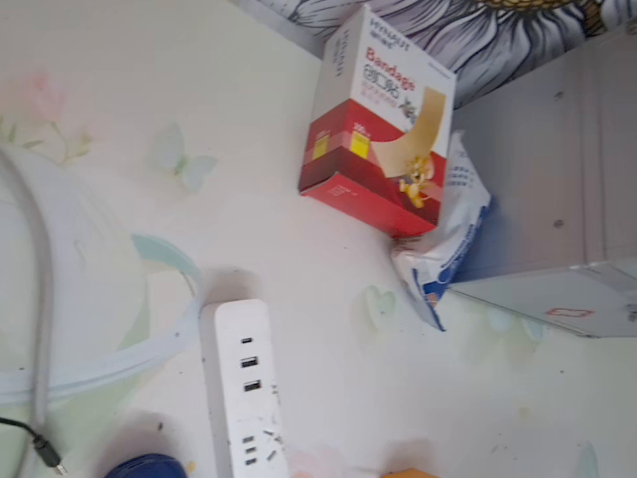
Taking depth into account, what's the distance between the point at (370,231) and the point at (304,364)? 4.8 in
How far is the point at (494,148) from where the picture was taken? 16.1 in
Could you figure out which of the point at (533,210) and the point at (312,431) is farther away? the point at (533,210)
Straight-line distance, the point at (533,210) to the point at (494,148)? 2.6 in
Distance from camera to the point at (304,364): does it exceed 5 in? yes
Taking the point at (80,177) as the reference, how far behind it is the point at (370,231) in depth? 5.5 in
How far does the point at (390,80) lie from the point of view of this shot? 14.3 in
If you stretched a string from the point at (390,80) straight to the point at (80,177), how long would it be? 9.3 in
